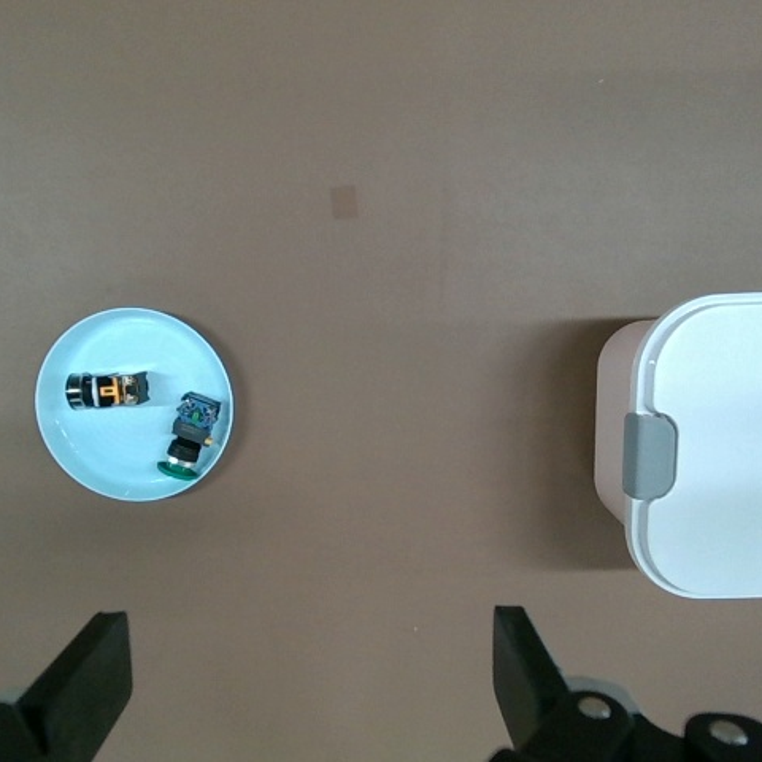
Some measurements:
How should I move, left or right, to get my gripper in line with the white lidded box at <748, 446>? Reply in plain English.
Right, I think.
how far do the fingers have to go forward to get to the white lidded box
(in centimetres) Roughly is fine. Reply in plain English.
Close to 29 centimeters.
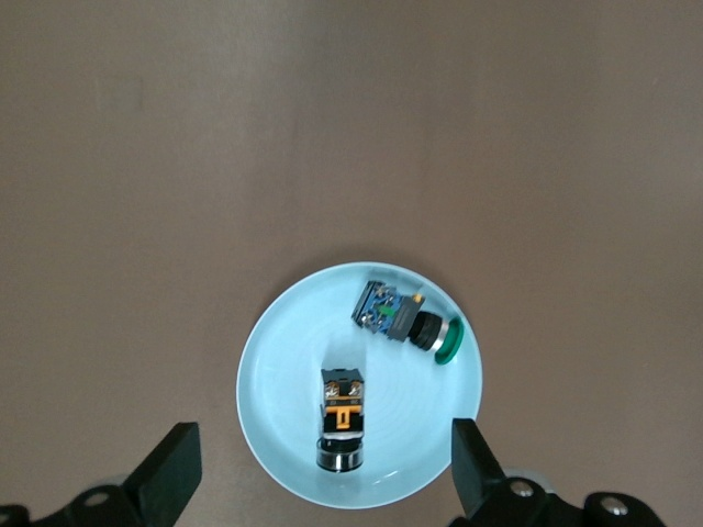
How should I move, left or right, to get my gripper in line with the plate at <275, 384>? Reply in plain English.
Left, I think.
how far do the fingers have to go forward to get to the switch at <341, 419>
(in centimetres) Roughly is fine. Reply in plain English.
Close to 12 centimeters.
